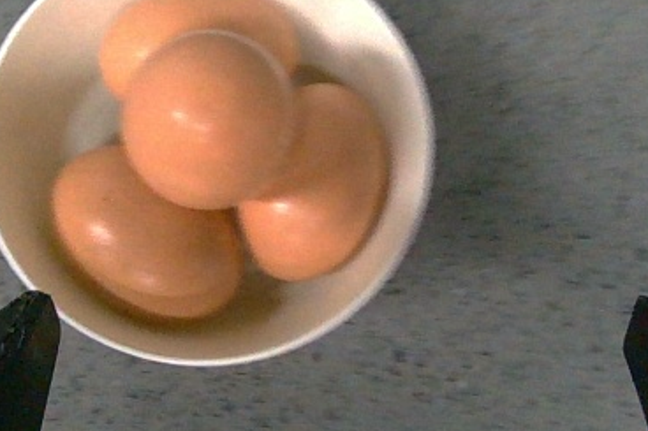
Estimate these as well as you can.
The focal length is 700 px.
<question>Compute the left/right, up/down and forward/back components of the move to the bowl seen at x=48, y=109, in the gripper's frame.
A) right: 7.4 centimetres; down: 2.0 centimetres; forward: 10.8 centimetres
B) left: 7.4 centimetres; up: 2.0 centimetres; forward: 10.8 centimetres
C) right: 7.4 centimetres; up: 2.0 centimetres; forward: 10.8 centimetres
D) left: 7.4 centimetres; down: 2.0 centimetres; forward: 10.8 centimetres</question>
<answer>D</answer>
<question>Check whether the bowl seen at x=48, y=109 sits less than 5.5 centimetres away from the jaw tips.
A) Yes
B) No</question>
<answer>B</answer>
